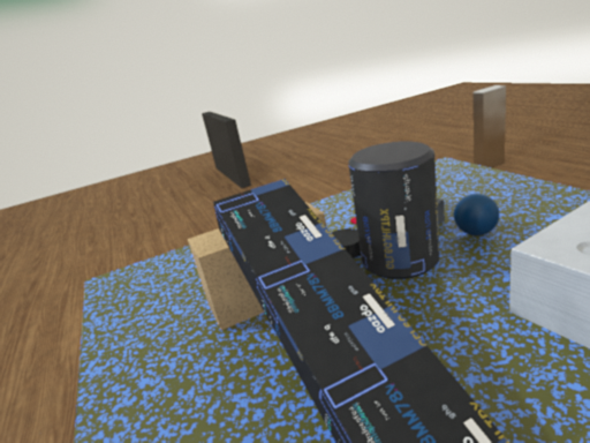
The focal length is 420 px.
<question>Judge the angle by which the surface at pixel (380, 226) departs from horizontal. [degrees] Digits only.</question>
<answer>90</answer>
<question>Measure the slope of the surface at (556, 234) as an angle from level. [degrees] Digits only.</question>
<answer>0</answer>
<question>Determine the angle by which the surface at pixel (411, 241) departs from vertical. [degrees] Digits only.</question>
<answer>0</answer>
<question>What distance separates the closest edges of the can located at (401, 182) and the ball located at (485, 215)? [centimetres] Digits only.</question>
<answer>3</answer>
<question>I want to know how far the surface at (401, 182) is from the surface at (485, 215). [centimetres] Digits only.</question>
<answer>12</answer>
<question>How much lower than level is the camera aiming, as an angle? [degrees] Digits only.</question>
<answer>23</answer>
